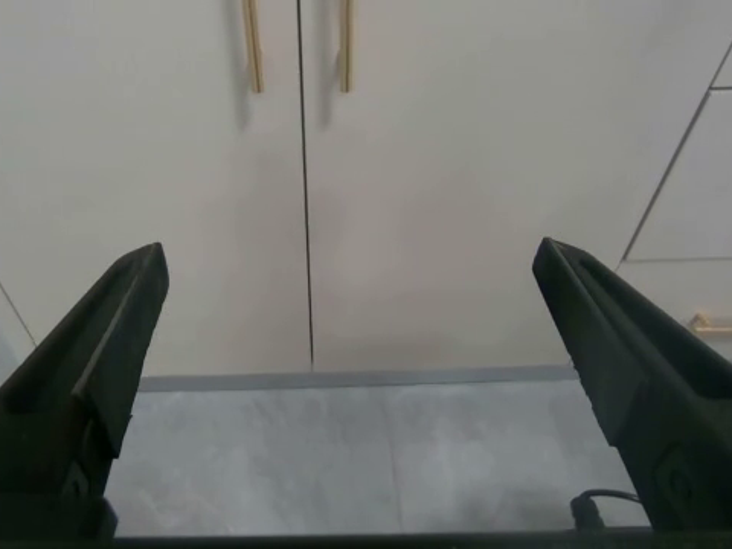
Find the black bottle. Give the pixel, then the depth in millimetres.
no black bottle visible
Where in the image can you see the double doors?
(305, 182)
